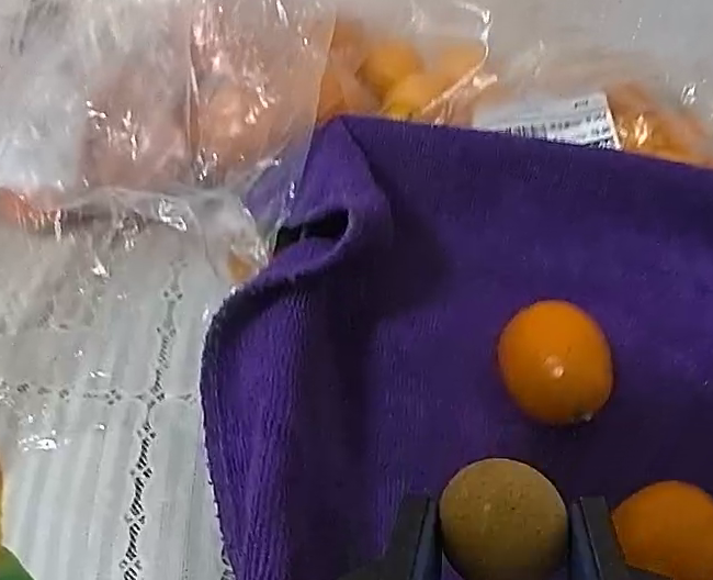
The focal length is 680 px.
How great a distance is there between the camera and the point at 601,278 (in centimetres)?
23.4

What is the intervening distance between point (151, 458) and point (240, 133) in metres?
0.108

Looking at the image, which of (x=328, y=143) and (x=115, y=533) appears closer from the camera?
(x=115, y=533)

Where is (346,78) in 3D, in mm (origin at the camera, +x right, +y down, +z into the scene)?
(-7, -83, 260)

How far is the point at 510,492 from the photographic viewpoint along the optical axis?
4.27 inches

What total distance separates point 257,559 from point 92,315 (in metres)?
0.120

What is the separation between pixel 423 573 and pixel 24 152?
0.201m

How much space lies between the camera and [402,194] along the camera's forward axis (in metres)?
0.237

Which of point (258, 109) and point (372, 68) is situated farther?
point (372, 68)

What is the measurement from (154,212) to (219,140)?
42 mm

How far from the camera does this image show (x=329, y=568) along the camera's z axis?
0.458 feet

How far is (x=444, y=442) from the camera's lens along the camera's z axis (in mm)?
182

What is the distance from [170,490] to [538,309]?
0.370 ft

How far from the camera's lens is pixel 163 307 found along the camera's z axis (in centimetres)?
21.7

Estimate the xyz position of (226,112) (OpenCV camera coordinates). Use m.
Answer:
(-0.046, -0.060, 0.225)

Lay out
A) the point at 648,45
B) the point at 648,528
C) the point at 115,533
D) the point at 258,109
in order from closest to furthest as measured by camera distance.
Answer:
the point at 648,528
the point at 115,533
the point at 258,109
the point at 648,45

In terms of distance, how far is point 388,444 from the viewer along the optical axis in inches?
7.14

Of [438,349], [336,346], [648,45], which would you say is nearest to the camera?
[336,346]

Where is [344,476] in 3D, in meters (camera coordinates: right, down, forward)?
(-0.004, 0.046, 0.165)

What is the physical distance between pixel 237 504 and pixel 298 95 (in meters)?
0.142

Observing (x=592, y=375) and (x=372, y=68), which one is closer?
(x=592, y=375)

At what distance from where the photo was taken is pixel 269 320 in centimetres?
16.8

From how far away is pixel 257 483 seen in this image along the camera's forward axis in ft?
0.452
